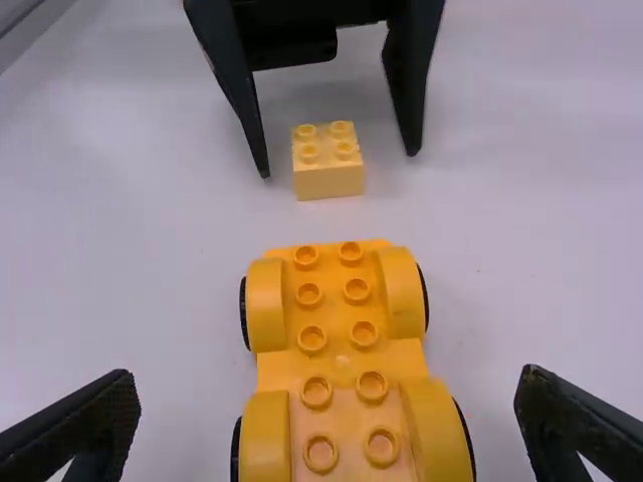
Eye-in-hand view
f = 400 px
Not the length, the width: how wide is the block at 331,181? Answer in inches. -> approximately 1.3 inches
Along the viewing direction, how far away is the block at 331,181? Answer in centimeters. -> approximately 18.4 centimeters
